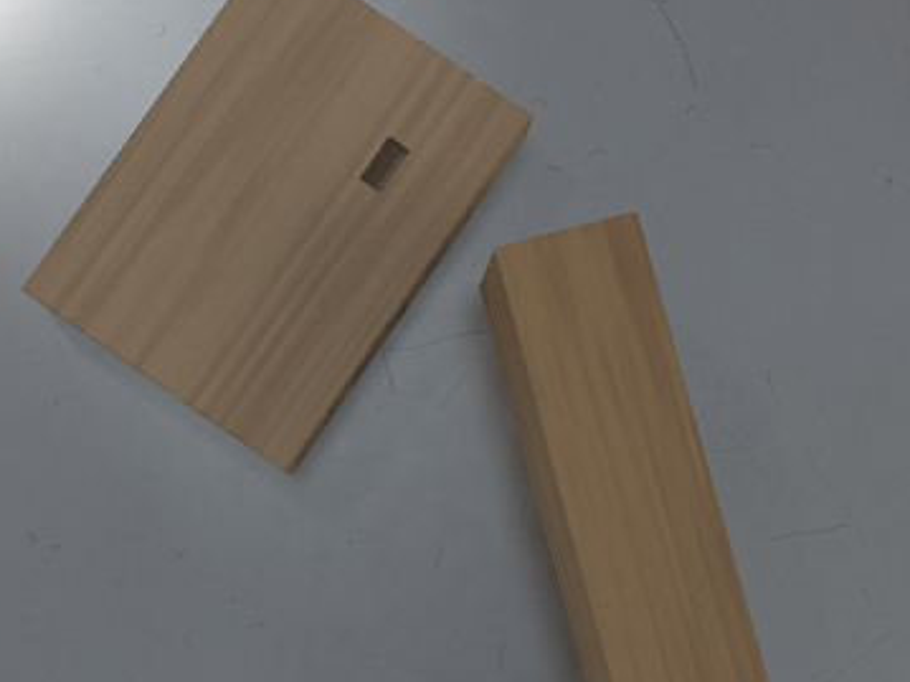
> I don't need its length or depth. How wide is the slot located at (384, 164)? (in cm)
0.4 cm.
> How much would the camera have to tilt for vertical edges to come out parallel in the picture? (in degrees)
84 degrees.
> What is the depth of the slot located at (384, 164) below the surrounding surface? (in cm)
0.4 cm.
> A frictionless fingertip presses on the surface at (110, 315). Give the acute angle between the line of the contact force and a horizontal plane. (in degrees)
90 degrees.
